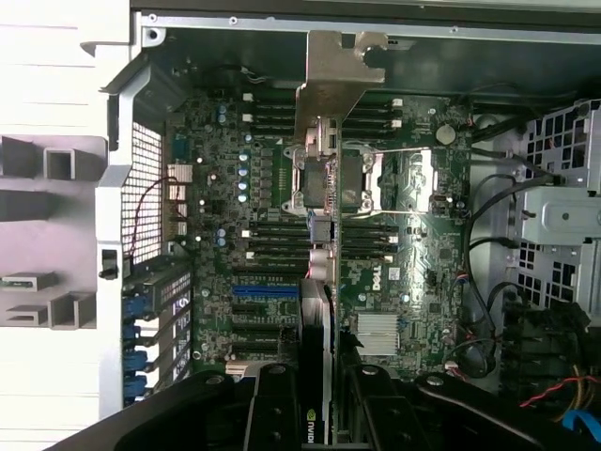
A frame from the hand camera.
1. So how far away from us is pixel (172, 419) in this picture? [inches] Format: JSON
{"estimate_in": 3.3}
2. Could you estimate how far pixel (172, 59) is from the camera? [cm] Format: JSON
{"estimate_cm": 27.3}
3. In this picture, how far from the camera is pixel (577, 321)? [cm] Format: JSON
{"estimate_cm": 30.0}
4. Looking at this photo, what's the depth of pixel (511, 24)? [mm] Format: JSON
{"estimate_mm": 228}
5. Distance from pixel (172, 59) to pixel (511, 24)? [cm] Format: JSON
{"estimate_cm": 23.1}
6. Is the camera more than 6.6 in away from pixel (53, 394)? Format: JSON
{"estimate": true}
